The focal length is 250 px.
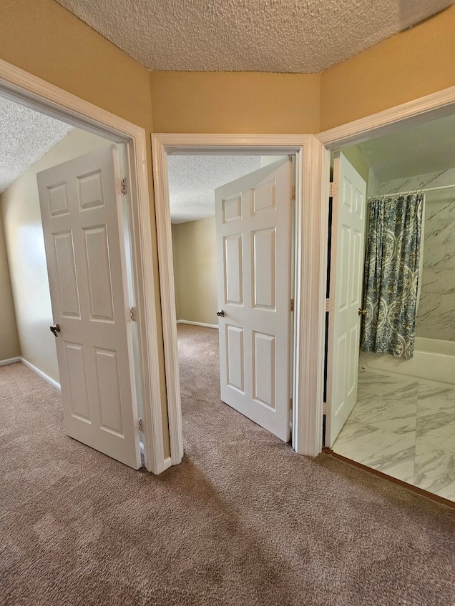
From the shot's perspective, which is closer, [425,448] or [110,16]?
[110,16]

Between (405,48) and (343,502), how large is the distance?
2.37 metres

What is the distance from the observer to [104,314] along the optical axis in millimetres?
1574

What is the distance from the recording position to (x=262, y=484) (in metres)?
1.54

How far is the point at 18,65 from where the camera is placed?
3.04 feet

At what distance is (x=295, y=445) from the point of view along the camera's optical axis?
1800 mm

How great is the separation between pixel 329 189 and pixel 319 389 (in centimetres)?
132

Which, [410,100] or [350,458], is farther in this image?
[350,458]

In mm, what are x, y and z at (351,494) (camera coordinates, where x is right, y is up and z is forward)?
(725, -1124, 1453)

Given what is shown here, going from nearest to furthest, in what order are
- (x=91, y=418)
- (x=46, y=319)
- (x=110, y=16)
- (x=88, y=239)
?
(x=110, y=16)
(x=88, y=239)
(x=91, y=418)
(x=46, y=319)

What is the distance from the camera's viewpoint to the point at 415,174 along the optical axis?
3.11 meters

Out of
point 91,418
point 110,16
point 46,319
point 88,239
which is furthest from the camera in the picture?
point 46,319

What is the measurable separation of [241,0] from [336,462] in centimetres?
253

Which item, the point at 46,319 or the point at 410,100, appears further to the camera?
the point at 46,319

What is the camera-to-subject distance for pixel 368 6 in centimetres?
106

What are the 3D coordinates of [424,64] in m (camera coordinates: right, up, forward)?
(0.91, 1.11, 1.15)

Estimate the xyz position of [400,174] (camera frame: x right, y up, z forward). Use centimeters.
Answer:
(216, 161, 310)

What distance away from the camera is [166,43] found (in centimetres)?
120

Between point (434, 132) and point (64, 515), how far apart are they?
3.76 metres

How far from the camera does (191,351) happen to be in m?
4.17

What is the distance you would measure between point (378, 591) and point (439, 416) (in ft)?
5.59

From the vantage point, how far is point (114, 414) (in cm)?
168

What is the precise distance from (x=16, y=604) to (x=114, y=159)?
2066mm
